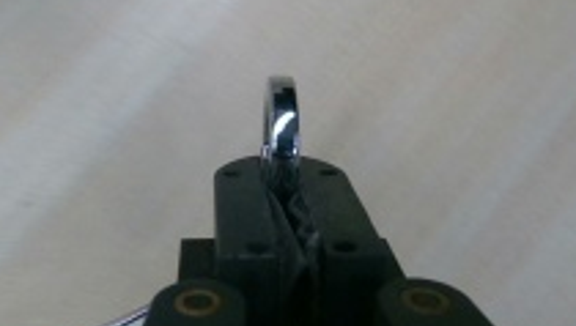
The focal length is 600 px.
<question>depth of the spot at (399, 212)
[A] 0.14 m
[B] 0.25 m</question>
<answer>A</answer>
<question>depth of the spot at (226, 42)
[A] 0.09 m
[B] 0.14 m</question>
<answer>B</answer>
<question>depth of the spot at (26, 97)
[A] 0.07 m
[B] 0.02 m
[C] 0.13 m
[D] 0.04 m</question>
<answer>C</answer>
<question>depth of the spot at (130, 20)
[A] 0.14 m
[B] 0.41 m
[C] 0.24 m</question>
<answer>A</answer>
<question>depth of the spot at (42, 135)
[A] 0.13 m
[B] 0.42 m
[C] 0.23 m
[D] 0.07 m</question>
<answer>A</answer>
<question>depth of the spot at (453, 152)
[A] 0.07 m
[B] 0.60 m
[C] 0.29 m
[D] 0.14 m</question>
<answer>D</answer>
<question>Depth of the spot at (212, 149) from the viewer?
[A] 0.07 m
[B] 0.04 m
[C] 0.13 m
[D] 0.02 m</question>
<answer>C</answer>
